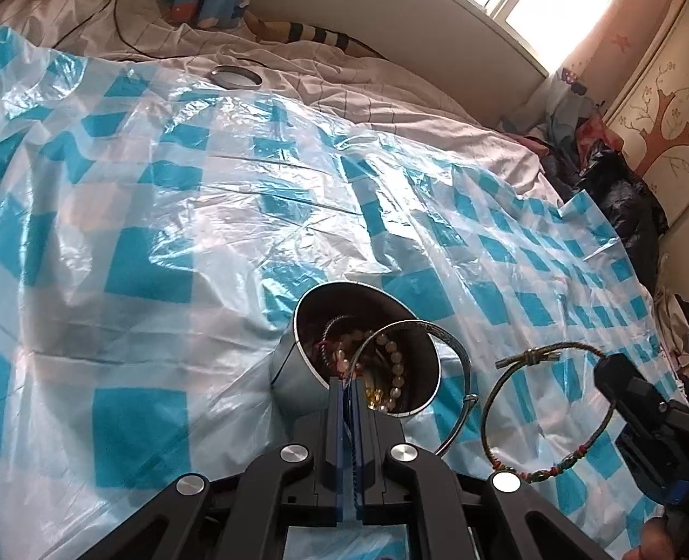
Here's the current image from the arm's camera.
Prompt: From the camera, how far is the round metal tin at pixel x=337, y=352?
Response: 0.207 m

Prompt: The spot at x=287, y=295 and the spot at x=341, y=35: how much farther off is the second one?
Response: 0.560 m

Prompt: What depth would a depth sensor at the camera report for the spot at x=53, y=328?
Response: 0.133 m

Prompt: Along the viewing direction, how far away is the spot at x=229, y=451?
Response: 0.150 m

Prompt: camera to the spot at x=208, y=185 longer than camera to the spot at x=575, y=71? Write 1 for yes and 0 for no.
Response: 0

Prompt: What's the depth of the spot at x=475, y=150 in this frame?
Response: 0.745 m

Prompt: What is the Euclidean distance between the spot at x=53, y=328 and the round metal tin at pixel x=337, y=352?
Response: 0.177 m

